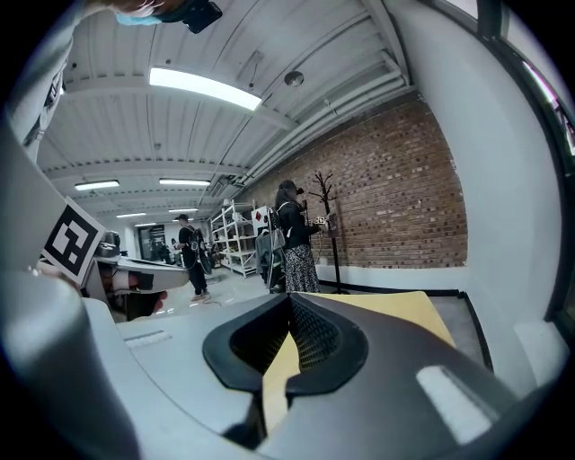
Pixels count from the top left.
What distance separates the spot at pixel (406, 206) from the camera in centimetres? Use a full sentence.

The z-distance from the camera to the spot at pixel (406, 206) is 129 cm.

please estimate depth for the tabletop near (395, 309)
Use centimetres. Use a full sentence.

Seen from the camera, the tabletop near (395, 309) lies at a depth of 34 cm.

what depth is the spot at pixel (225, 262) at
Use centimetres. Use a full sentence.

The estimated depth of the spot at pixel (225, 262) from the camera is 444 cm.

Guess how far the spot at pixel (384, 274) is from the lens. Use centimetres. Use a full sentence.

The camera sees the spot at pixel (384, 274) at a depth of 153 cm.

Depth estimate for the spot at pixel (252, 254), please. Use centimetres. Use a full sentence.

The distance between the camera and the spot at pixel (252, 254) comes out to 357 cm.

How far does the camera sit from the spot at pixel (403, 153) in centimetres? Use a full sentence.

Along the camera's viewing axis, the spot at pixel (403, 153) is 121 cm out.

Next, the distance between the spot at pixel (396, 176) and the tabletop near (395, 309). Use centimetres. Use a full sentence.

The direct distance between the spot at pixel (396, 176) and the tabletop near (395, 309) works out to 162 cm.

